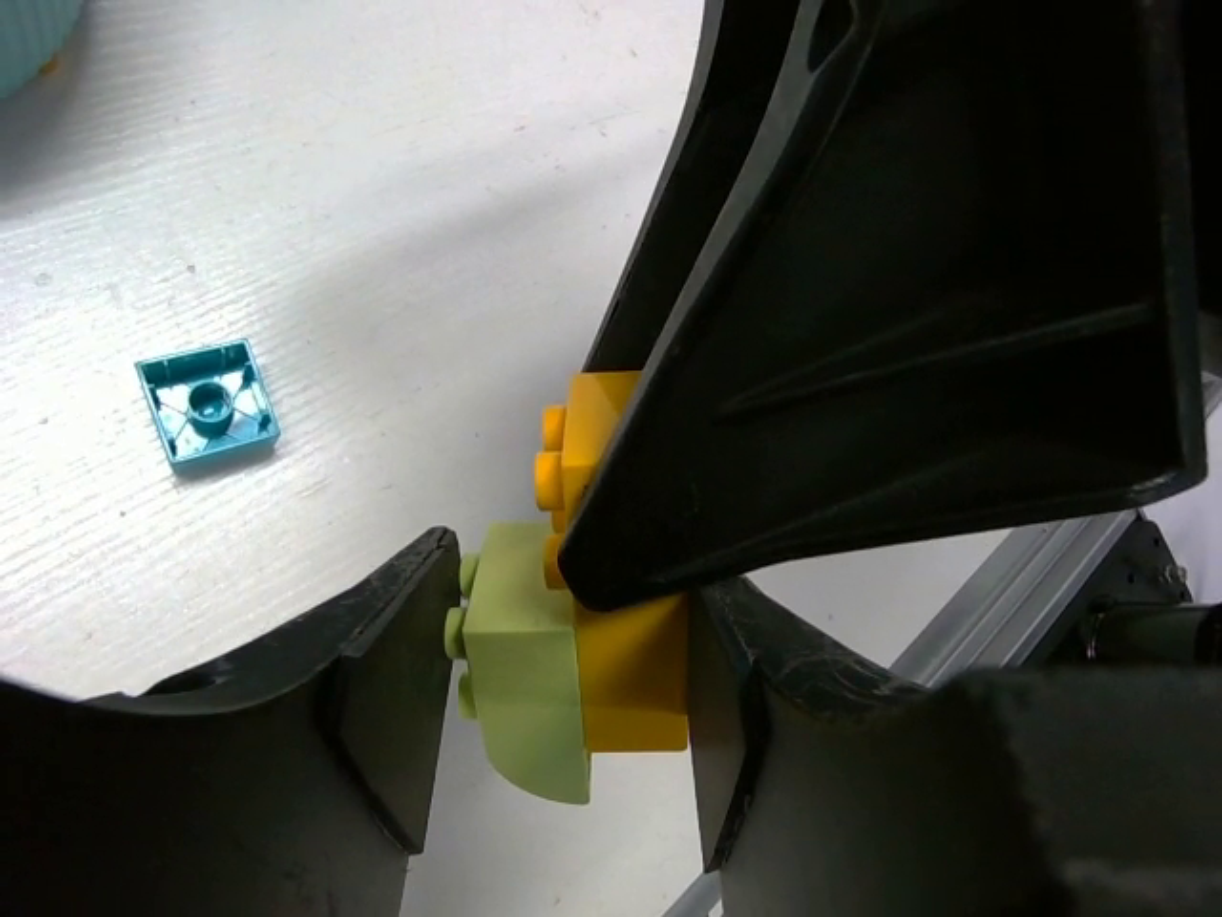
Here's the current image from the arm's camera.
[request] Suppose a cable pulls the lime green lego at 520,686 and the small teal lego at 210,405 toward the lens at the same speed. Does the lime green lego at 520,686 arrive first? Return JSON.
[reply] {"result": "yes"}
[request] The gripper is over the small teal lego at 210,405 and must go to the lime green lego at 520,686. Which way across the image should it move, left or right? Return JSON.
[reply] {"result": "right"}
[request] Considering only the small teal lego at 210,405 and the lime green lego at 520,686, is the lime green lego at 520,686 in the background or the foreground? Return JSON.
[reply] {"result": "the foreground"}
[request] After mirroring the image left-to-right, is the small teal lego at 210,405 on the left or right side? Return JSON.
[reply] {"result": "right"}
